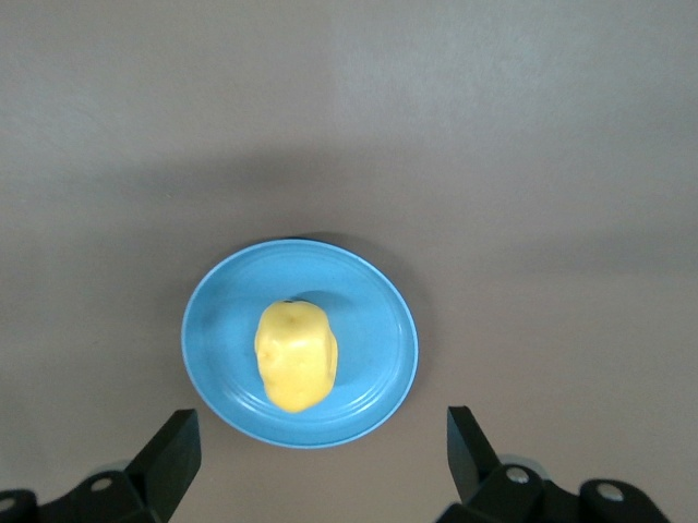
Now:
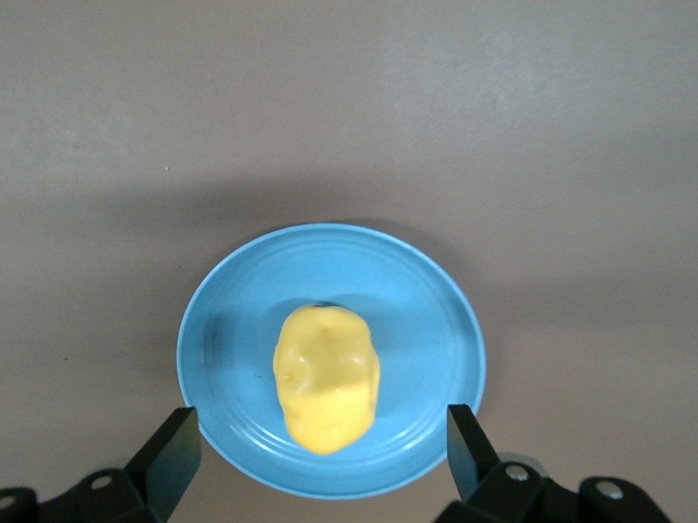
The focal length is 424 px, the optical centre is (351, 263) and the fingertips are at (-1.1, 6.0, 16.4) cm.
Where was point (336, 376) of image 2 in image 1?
[300, 355]
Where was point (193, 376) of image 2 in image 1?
[195, 356]
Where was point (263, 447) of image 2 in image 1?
[250, 408]
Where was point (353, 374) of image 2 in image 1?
[314, 353]
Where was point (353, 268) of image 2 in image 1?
[317, 271]
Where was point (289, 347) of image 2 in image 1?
[266, 332]
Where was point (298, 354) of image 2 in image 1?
[272, 338]
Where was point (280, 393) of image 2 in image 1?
[260, 367]
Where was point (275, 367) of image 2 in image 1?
[256, 348]
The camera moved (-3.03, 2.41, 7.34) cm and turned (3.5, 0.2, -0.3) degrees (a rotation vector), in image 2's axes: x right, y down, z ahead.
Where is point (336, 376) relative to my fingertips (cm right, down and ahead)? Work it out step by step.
In image 1: (300, 355)
Lens distortion: small
Corrected for the turn = (300, 355) rotated by (-3.5, -0.2, 0.3) degrees = (297, 382)
Shift in x = 297 − 336 = -39 px
Pixels from centre = 297 − 351 = -54 px
Depth = (focal length × move right − pixels from centre × move ahead) / shift = (424 × (-3.03) − (-54) × 7.34) / (-39) = (-1284.72 − (-396.36)) / (-39) = -888.36 / (-39) = 22.8 cm
Right of the camera = (x − centre x) × depth / focal length = (336 − 351) × 22.8 / 424 = -0.8 cm
Down from the camera = (y − centre y) × depth / focal length = (376 − 263) × 22.8 / 424 = 6.1 cm
From the fingertips = (right, down, depth) − fingertips = (-0.8, 6.1, 22.8) − (-1.1, 6.0, 16.4) = (0.3, 0.1, 6.4) cm
Would the fingertips close on that exact spot? no
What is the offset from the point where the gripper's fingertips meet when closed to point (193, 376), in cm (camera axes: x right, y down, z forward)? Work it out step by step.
In image 1: (195, 356)
Lens distortion: small
Corrected for the turn = (195, 356) rotated by (-3.5, -0.2, 0.3) degrees = (190, 383)
Shift in y = 383 − 376 = 7 px, too small to triangulate
Estimated depth ≈ 28.0 cm
Right of the camera = (x − centre x) × depth / focal length = (193 − 351) × 28.0 / 424 = -10.4 cm
Down from the camera = (y − centre y) × depth / focal length = (376 − 263) × 28.0 / 424 = 7.5 cm
From the fingertips = (right, down, depth) − fingertips = (-10.4, 7.5, 28.0) − (-1.1, 6.0, 16.4) = (-9.3, 1.5, 11.6) cm
Would the fingertips close on that exact spot? no
